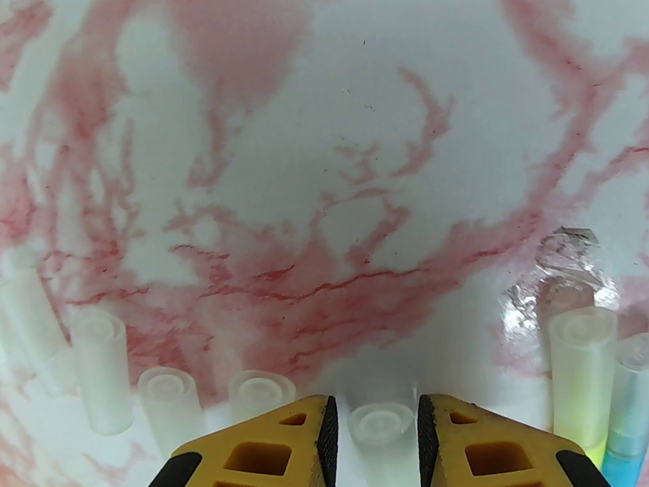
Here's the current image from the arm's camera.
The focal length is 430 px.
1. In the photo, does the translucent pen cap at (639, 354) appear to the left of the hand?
No
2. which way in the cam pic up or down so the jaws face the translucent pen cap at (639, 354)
Up
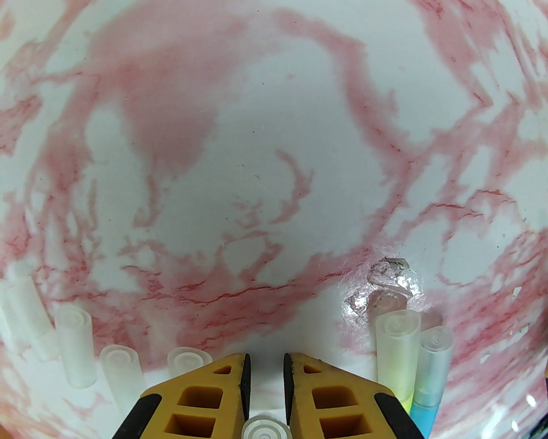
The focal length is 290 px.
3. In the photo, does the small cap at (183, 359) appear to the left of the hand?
Yes
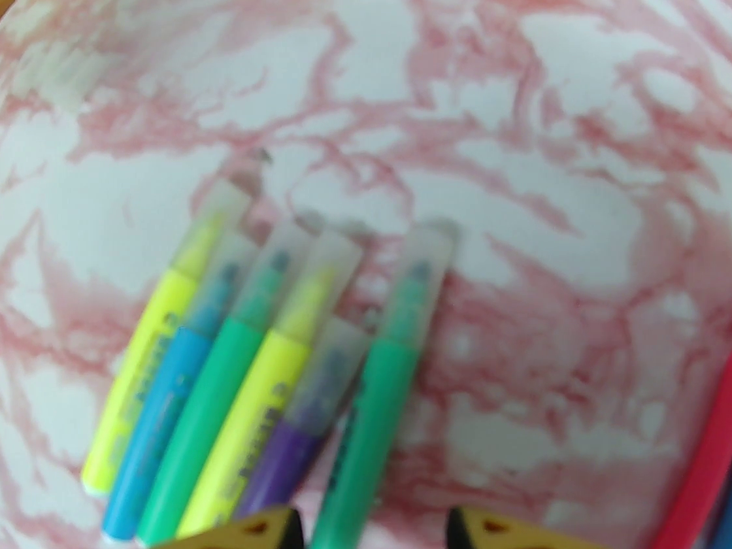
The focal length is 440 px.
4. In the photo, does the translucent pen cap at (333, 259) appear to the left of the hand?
Yes
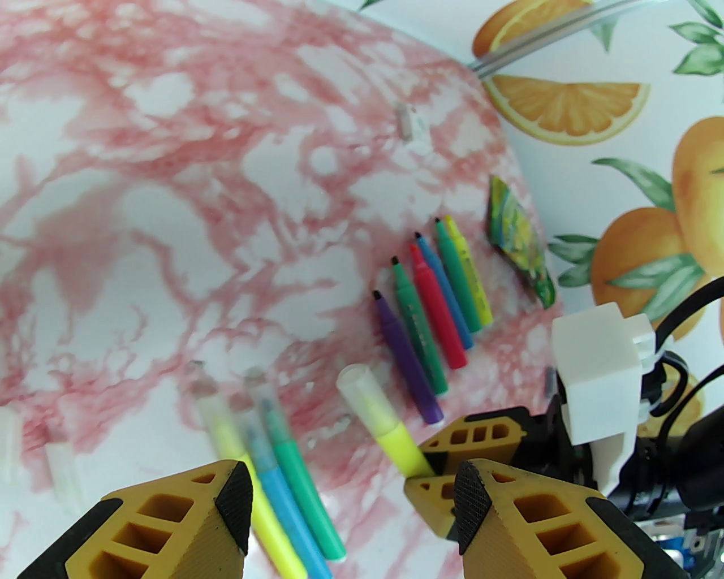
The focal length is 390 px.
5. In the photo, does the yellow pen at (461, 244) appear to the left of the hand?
No
